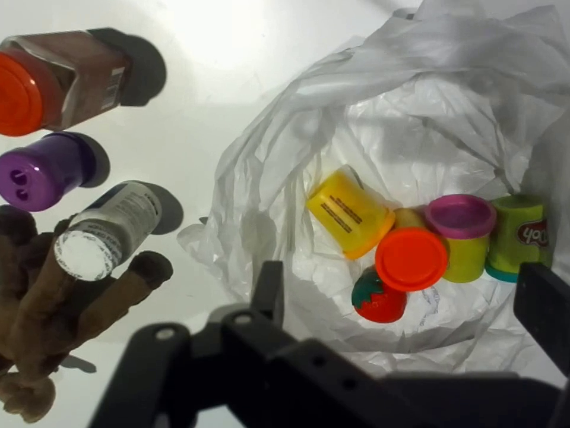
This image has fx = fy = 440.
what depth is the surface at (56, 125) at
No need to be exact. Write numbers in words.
two hundred sixty millimetres
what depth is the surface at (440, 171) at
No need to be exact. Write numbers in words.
three hundred twenty-nine millimetres
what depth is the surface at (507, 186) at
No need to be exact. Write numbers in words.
three hundred twenty-four millimetres
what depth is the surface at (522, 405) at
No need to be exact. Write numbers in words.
eighty-three millimetres
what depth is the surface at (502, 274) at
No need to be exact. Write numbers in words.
three hundred fourteen millimetres
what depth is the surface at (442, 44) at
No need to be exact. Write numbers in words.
two hundred thirty-eight millimetres
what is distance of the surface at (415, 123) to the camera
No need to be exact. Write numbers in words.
three hundred seventeen millimetres
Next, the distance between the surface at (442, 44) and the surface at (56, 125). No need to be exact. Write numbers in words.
two hundred twenty-three millimetres
